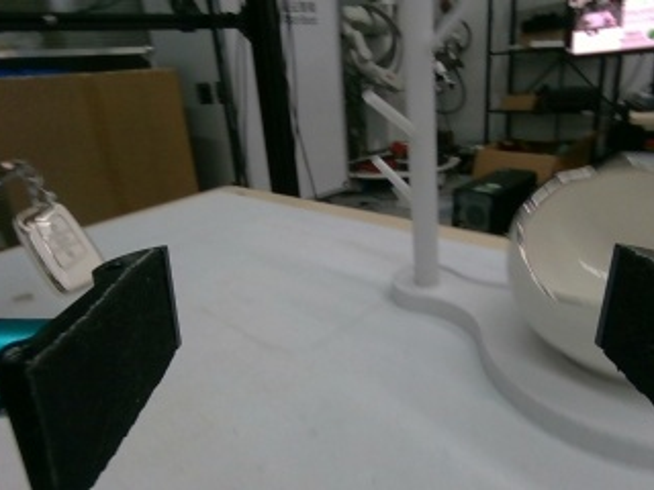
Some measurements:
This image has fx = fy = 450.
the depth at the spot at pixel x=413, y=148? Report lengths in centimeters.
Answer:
31.6 centimeters.
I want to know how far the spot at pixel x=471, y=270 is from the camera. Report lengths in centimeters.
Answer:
39.8 centimeters.
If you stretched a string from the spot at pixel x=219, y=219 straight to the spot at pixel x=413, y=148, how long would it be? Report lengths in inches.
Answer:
14.7 inches.
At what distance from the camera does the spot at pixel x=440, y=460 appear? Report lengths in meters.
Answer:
0.214 meters.
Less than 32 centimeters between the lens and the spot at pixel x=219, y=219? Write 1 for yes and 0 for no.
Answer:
0
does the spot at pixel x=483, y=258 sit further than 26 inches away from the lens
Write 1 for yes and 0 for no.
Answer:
0
